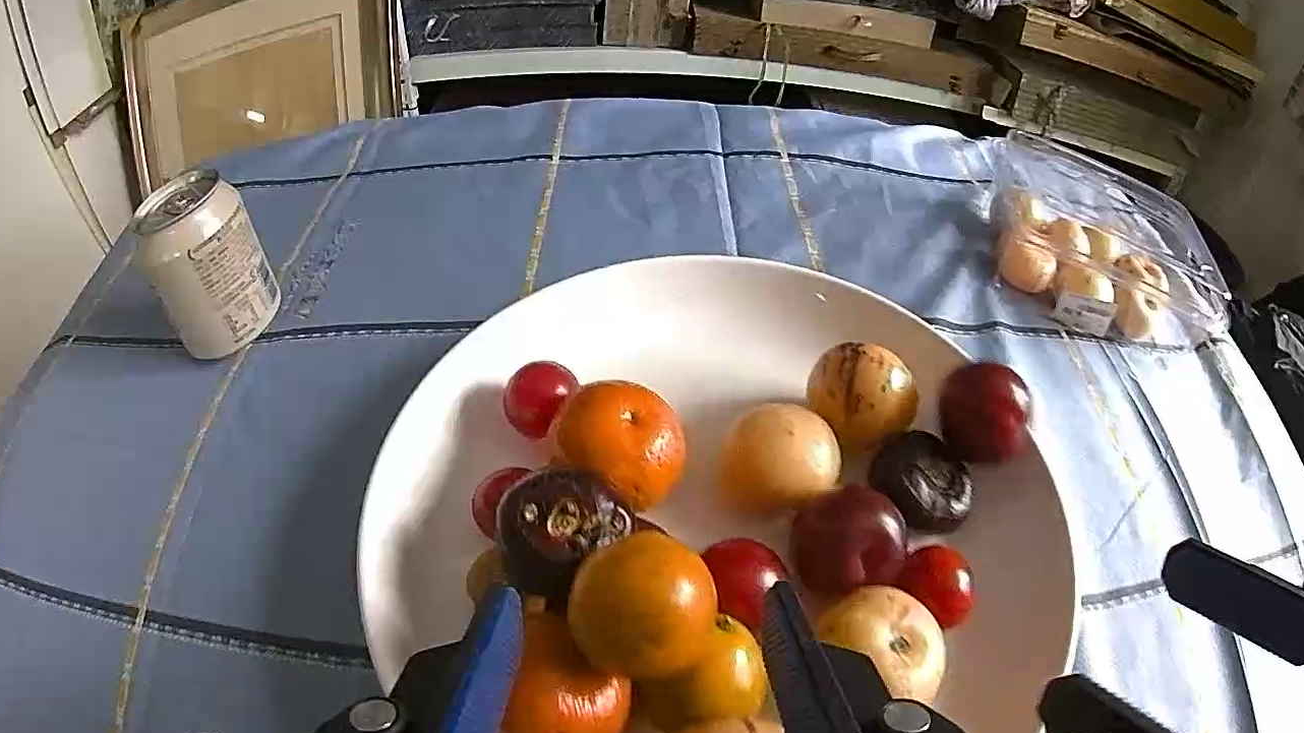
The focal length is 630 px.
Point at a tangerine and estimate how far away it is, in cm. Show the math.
Position in the image: (619, 431)
Edge pixels: (569, 398), (680, 475)
Size in the image = √((680 − 569)² + (475 − 398)²) = 135 px
True size ≈ 4.6 cm
Distance = focal length × true size ÷ size in the image = 630 × 4.6 ÷ 135 = 21.5 cm
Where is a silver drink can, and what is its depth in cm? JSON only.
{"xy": [201, 257], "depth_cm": 23.3}
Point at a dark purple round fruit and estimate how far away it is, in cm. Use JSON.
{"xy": [845, 533], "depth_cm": 18.8}
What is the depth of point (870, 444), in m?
0.23
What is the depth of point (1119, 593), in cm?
21.6
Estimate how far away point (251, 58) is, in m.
0.85
